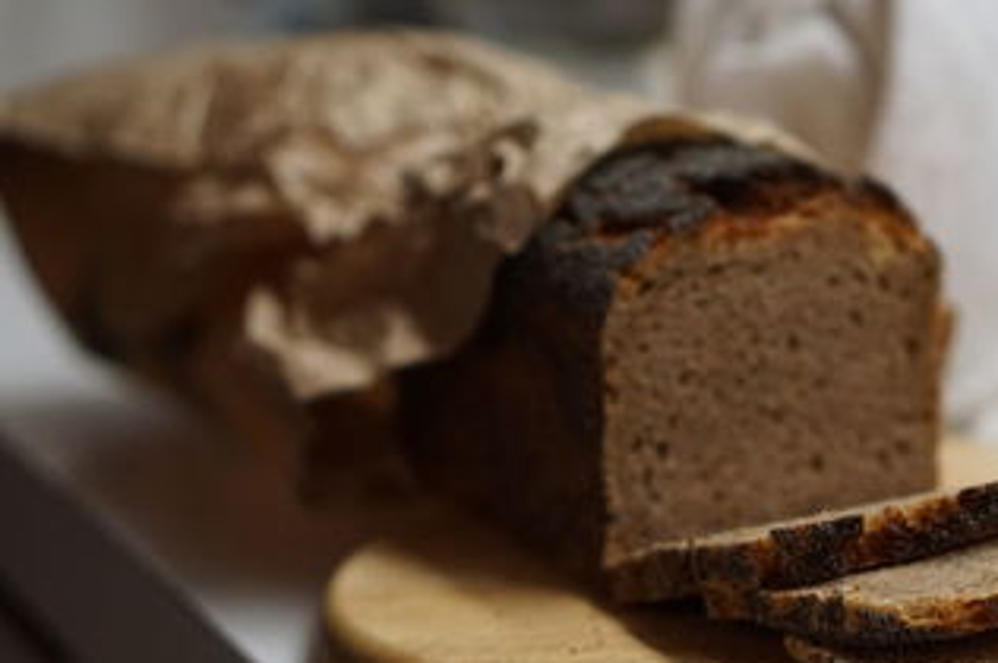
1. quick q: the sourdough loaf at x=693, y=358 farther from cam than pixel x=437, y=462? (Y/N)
N
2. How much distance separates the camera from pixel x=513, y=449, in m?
0.978 metres from the camera.
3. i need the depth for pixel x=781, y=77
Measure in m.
Maybe 1.117 metres.
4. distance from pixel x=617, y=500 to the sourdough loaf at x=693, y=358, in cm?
4.8 centimetres
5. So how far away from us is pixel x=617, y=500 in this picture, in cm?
It's about 90.3 centimetres away.
